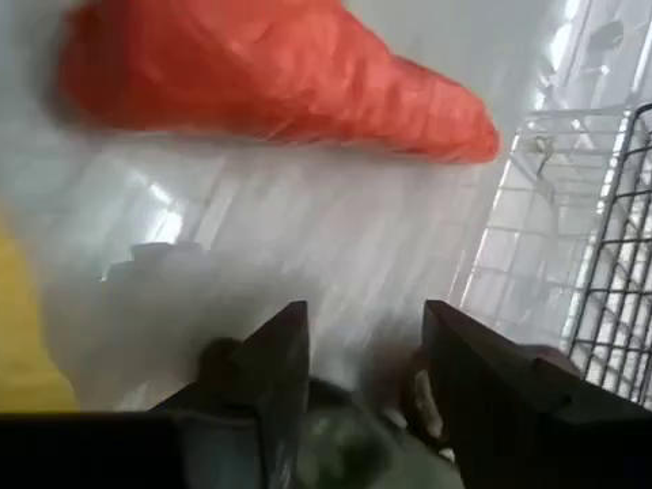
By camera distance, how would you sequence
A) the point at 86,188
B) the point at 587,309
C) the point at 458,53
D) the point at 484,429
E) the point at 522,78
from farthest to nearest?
the point at 587,309, the point at 522,78, the point at 458,53, the point at 86,188, the point at 484,429

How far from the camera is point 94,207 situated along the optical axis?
102mm

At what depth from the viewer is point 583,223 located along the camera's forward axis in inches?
9.80

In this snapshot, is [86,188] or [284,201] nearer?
[86,188]

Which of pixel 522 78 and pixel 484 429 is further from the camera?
pixel 522 78

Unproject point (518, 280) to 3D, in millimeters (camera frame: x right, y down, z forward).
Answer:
(93, 17, 213)

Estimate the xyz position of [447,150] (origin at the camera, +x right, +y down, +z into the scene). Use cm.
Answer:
(4.1, -3.2, 15.0)

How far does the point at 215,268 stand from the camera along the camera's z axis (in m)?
0.121

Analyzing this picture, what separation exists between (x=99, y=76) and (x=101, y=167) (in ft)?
0.073

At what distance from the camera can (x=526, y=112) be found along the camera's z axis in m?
0.209

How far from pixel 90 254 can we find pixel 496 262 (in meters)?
0.166

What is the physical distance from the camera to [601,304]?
0.265 meters

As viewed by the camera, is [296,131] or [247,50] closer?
[247,50]

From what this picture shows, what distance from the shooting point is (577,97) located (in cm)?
23.9

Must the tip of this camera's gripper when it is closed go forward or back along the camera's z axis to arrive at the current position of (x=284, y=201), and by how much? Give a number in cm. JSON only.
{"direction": "forward", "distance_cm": 2.4}

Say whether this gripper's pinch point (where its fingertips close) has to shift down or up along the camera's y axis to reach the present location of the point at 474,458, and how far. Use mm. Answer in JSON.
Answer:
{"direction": "down", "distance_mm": 19}

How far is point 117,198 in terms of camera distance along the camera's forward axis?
0.345 ft

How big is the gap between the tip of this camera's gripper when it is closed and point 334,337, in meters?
0.041

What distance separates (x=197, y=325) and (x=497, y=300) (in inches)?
5.60

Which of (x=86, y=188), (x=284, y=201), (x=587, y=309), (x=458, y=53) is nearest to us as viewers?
(x=86, y=188)

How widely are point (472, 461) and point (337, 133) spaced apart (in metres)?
0.081

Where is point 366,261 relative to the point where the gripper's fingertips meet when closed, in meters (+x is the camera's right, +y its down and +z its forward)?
(0.004, -0.013, 0.045)

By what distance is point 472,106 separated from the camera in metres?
0.151

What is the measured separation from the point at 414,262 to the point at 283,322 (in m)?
0.089

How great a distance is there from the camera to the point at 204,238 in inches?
4.68

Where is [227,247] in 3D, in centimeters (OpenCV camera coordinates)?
(-2.8, 0.1, 12.3)

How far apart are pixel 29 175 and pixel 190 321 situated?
51mm
